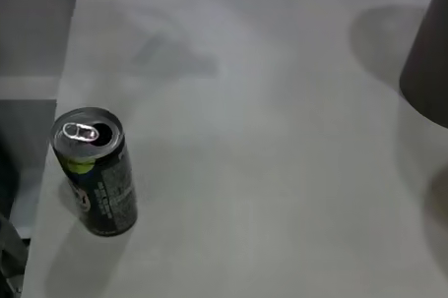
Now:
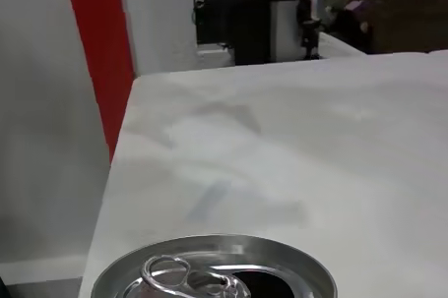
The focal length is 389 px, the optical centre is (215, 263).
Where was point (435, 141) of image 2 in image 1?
[339, 14]
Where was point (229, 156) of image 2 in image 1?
[174, 5]
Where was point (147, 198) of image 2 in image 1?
[105, 36]
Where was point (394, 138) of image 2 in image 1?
[309, 6]
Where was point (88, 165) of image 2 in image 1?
out of view
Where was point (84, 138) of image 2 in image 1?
out of view
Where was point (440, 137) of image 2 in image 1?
[345, 11]
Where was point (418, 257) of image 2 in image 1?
[276, 104]
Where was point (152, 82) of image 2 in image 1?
out of view
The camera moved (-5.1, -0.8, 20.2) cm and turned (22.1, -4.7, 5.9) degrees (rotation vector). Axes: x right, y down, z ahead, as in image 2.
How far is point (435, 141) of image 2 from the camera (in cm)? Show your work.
Match in image 1: (339, 14)
Lens distortion: too large to triangulate
Depth by eye ≈ 44.5 cm
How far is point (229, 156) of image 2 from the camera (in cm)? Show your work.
Match in image 1: (174, 5)
Lens distortion: too large to triangulate
Depth by eye ≈ 44.0 cm
